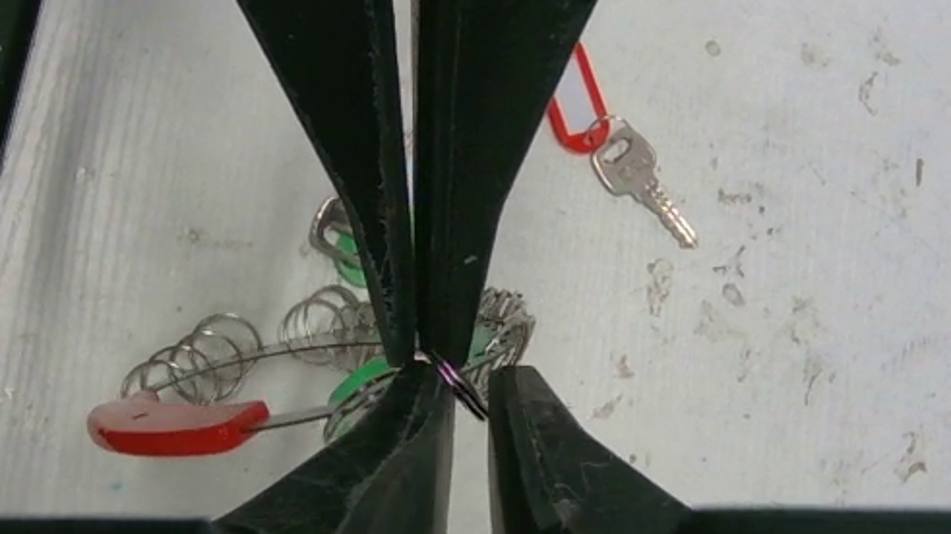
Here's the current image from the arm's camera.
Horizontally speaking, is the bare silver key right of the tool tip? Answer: yes
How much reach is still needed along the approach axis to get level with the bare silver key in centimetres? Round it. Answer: Still 16 centimetres.
